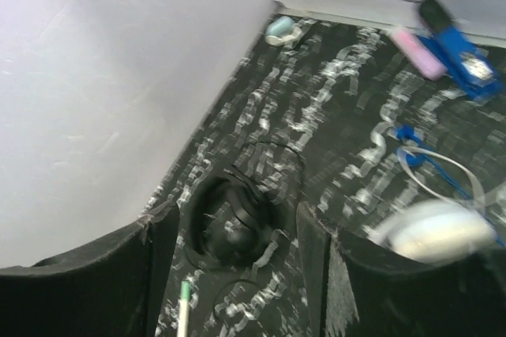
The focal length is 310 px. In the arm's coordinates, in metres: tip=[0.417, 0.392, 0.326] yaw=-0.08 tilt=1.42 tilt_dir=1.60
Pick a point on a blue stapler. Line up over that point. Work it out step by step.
Blue stapler: at (474, 74)
Where the gripper would land: (395, 284)
Error right in the picture ≈ 0.152 m
Error up in the picture ≈ 0.218 m
Picture right, in the arm's axes = (cos(yaw), sin(yaw)) = (cos(-0.08), sin(-0.08)) = (0.997, -0.080)
Picture up, in the arm's axes = (-sin(yaw), cos(yaw)) = (0.080, 0.997)
Move = error right * picture right + error up * picture up = 0.152 * (0.997, -0.080) + 0.218 * (0.080, 0.997) = (0.169, 0.205) m
Target = tip + move = (0.417, 0.392) + (0.169, 0.205) = (0.586, 0.597) m
Distance to move = sqrt(0.169^2 + 0.205^2) = 0.266 m
Lined up to begin with (within 0.02 m)? 0.266 >= 0.02, so no
